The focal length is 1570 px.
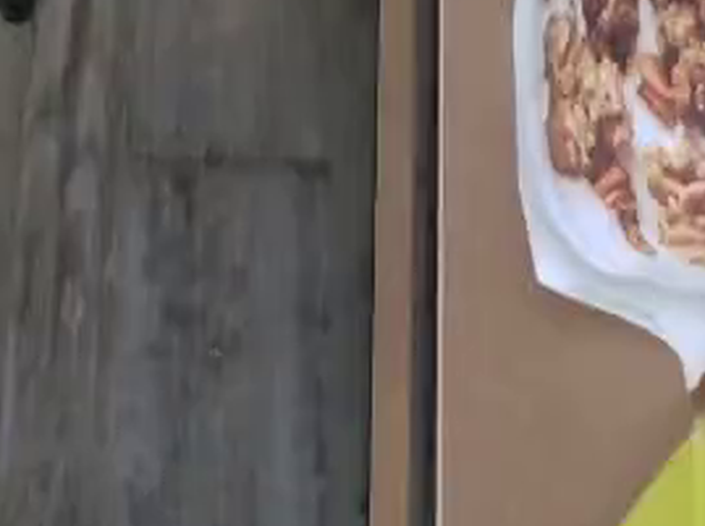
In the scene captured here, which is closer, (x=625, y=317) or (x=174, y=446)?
(x=625, y=317)

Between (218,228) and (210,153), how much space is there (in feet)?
0.183

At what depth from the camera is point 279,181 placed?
1.096 meters

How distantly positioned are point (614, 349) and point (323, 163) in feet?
2.704

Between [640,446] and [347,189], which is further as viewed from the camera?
[347,189]

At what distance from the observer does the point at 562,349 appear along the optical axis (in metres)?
0.285

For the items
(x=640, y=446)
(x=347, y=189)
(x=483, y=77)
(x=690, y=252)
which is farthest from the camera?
(x=347, y=189)

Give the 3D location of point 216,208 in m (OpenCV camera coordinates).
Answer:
(-0.090, -0.036, 1.088)

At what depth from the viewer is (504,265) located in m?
0.292

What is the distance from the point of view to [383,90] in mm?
1040

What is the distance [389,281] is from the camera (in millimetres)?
994

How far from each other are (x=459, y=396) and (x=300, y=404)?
29.92 inches

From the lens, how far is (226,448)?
1.024 metres

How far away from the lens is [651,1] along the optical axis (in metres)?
0.229

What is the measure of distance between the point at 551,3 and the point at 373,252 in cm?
81.1

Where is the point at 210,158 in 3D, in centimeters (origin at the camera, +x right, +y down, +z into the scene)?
(-9.4, -7.0, 110.1)

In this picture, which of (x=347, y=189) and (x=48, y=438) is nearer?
(x=48, y=438)

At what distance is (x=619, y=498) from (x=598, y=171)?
6.1 centimetres

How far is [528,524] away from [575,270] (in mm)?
45

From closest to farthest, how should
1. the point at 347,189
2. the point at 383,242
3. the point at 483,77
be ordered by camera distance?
the point at 483,77
the point at 383,242
the point at 347,189

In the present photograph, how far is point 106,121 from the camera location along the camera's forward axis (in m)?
1.110

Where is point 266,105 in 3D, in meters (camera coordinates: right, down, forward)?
(-0.058, -0.107, 1.118)

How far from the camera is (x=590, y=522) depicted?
27.3 centimetres
